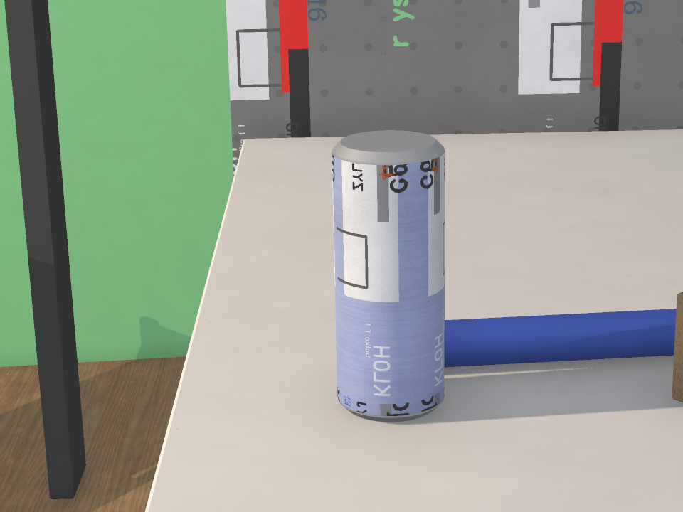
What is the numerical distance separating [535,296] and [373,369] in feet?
0.684

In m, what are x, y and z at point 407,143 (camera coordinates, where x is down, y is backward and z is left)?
(-0.053, -0.676, -0.031)

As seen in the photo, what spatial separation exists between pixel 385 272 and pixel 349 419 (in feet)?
0.264

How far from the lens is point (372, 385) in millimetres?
692

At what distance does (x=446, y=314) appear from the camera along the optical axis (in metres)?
0.842

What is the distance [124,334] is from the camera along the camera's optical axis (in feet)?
10.793

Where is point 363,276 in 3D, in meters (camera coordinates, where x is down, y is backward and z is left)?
(0.009, -0.677, -0.010)

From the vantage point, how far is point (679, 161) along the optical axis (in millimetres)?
1173

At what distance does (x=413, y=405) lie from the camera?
27.38 inches

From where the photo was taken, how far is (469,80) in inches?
49.83

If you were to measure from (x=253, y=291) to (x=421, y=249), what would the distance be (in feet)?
0.770

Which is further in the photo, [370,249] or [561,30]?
[561,30]

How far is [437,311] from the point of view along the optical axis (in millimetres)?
691

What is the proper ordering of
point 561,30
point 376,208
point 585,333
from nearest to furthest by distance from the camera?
point 376,208, point 585,333, point 561,30

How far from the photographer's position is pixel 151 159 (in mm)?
3173

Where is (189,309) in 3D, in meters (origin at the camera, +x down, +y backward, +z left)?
(0.122, -3.287, 0.345)

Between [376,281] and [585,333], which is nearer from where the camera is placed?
[376,281]

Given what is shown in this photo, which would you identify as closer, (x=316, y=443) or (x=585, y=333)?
(x=316, y=443)

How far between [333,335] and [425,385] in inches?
5.01

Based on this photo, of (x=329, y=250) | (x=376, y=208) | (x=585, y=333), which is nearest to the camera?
(x=376, y=208)

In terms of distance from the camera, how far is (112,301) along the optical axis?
3263 mm

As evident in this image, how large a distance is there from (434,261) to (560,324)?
0.108 m

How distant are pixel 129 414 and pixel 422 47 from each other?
190.1cm
